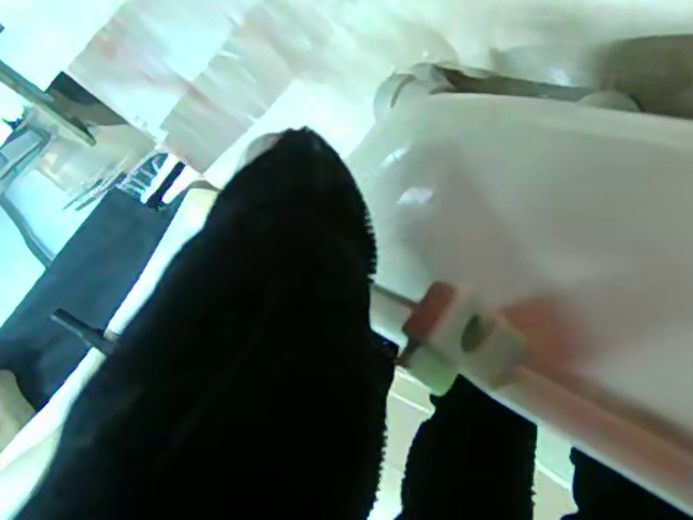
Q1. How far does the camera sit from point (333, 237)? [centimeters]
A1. About 8.2 cm.

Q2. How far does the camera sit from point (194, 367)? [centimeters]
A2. About 6.8 cm.

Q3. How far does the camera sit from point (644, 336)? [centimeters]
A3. About 10.1 cm.

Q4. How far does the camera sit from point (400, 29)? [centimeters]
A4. About 19.7 cm.

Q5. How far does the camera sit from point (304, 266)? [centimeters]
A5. About 7.7 cm.

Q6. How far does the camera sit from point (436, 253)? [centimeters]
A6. About 13.0 cm.

